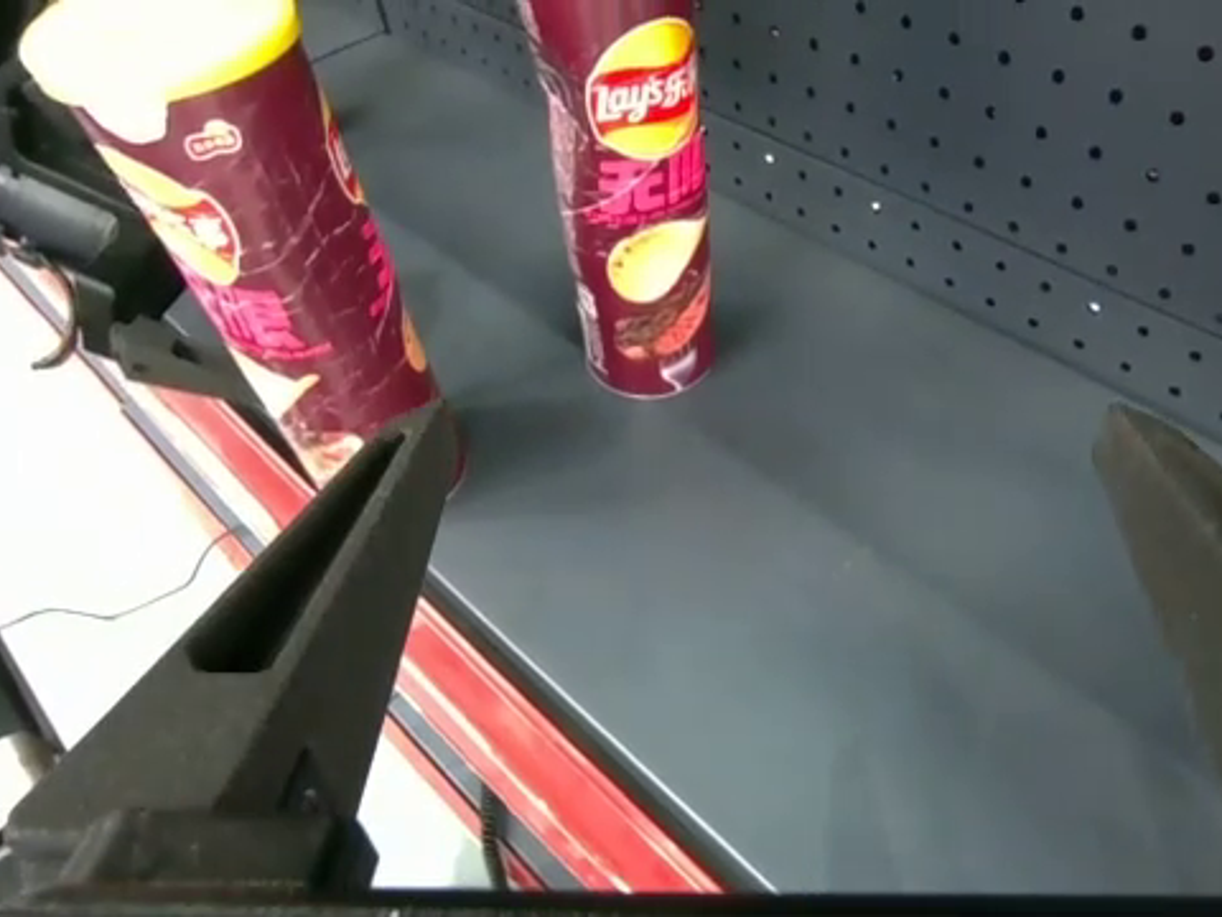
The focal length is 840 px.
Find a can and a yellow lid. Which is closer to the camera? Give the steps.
Can: at (617, 52), depth ≈ 26.6 cm
Yellow lid: at (154, 52), depth ≈ 20.6 cm
Depths: 20.6 < 26.6
Answer: yellow lid
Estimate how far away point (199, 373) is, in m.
0.380
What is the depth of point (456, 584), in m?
0.340
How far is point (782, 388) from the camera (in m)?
0.406
